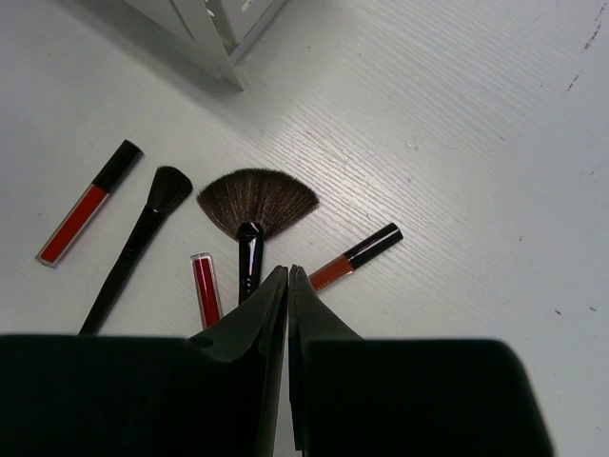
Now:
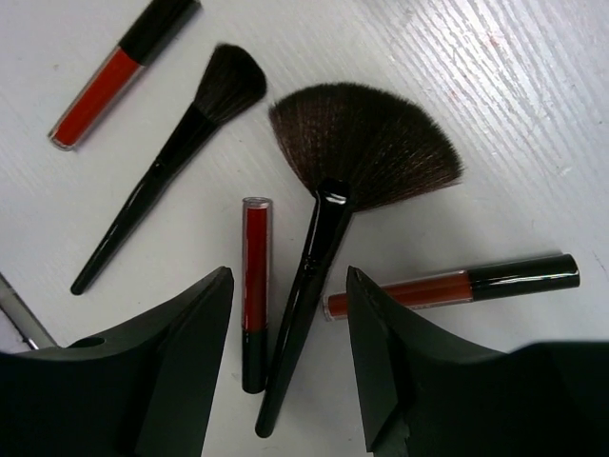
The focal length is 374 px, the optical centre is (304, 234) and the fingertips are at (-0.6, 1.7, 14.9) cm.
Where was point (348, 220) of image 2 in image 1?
[262, 247]
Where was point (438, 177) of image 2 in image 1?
[305, 203]
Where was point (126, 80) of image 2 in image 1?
[97, 205]
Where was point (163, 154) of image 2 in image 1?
[128, 245]
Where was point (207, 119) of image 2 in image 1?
[157, 212]
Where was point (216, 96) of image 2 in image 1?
[161, 196]
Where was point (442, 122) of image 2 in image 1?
[298, 176]
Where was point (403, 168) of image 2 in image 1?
[285, 203]
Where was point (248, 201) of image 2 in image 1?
[194, 256]
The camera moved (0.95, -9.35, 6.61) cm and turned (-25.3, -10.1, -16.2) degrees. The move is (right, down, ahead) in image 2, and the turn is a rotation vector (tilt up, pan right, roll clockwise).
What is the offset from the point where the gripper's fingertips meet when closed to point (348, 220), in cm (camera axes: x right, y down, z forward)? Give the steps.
Match in image 1: (262, 247)
Lens distortion: small
Corrected for the turn = (262, 247) rotated by (25.3, 10.1, 16.2) degrees = (350, 71)
Parallax in y = 71 - 220 = -149 px
Pixels from centre = 71 - 234 = -163 px
Depth = (focal length * move down - pixels from centre * move ahead) / parallax = (374 * (-9.35) - (-163) * 6.61) / (-149) = (-3496.9 - (-1077.43)) / (-149) = -2419.47 / (-149) = 16.2 cm
Right of the camera = (x - centre x) * depth / focal length = (348 - 304) * 16.2 / 374 = 1.9 cm
Down from the camera = (y - centre y) * depth / focal length = (220 - 234) * 16.2 / 374 = -0.6 cm
Offset = (right, down, depth) - fingertips = (1.9, -0.6, 16.2) - (-0.6, 1.7, 14.9) = (2.5, -2.3, 1.3) cm
Would the fingertips close on that exact spot? no
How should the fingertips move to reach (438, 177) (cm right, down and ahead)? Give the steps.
Match in image 1: (305, 203)
Lens distortion: small
Corrected for the turn = (305, 203) rotated by (25.3, 10.1, 16.2) degrees = (414, 30)
Parallax in y = 30 - 177 = -147 px
Pixels from centre = 30 - 234 = -204 px
Depth = (focal length * move down - pixels from centre * move ahead) / parallax = (374 * (-9.35) - (-204) * 6.61) / (-147) = (-3496.9 - (-1348.44)) / (-147) = -2148.46 / (-147) = 14.6 cm
Right of the camera = (x - centre x) * depth / focal length = (438 - 304) * 14.6 / 374 = 5.2 cm
Down from the camera = (y - centre y) * depth / focal length = (177 - 234) * 14.6 / 374 = -2.2 cm
Offset = (right, down, depth) - fingertips = (5.2, -2.2, 14.6) - (-0.6, 1.7, 14.9) = (5.8, -3.9, -0.3) cm
Would the fingertips close on that exact spot? no
